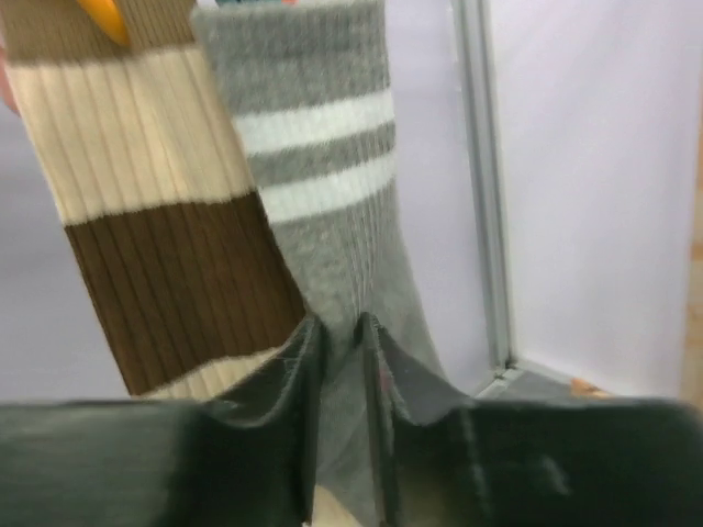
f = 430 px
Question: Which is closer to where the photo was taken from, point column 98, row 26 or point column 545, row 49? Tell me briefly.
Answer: Point column 98, row 26.

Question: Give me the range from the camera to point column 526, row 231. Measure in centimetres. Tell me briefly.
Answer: It's 56.5 centimetres away.

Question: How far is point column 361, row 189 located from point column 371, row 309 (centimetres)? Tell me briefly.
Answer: It's about 4.0 centimetres.

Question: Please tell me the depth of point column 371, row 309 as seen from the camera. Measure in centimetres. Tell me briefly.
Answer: Maybe 14.4 centimetres.

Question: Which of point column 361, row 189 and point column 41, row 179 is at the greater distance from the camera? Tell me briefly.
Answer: That would be point column 41, row 179.

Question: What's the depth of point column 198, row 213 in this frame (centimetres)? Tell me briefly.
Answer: Point column 198, row 213 sits about 12.9 centimetres away.

